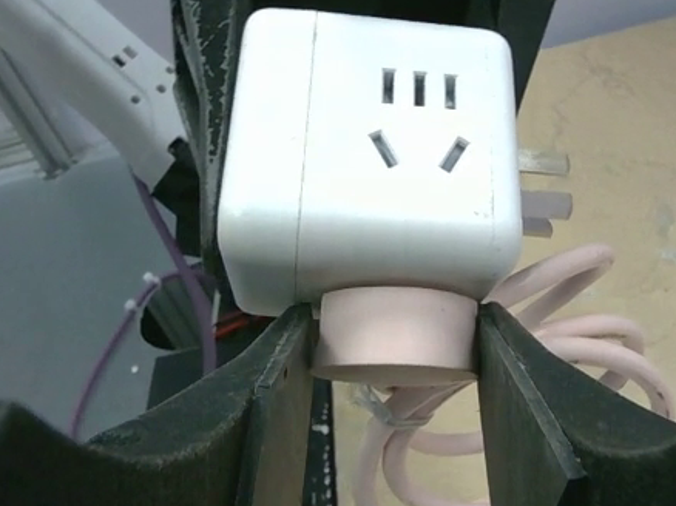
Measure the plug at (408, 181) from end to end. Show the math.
Actual size ≈ 5.6 cm
Opposite edges: (225, 162), (518, 193)
Size in pixels = √((518 - 225)² + (193 - 162)²) = 295 px
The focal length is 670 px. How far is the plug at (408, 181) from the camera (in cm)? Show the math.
Depth = focal length × actual size / size in pixels = 670 × 5.6 / 295 = 12.7 cm
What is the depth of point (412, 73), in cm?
13.8
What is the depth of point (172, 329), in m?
0.51
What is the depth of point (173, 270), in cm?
56.4
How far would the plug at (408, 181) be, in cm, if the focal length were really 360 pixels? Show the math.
Depth = focal length × actual size / size in pixels = 360 × 5.6 / 295 = 6.8 cm
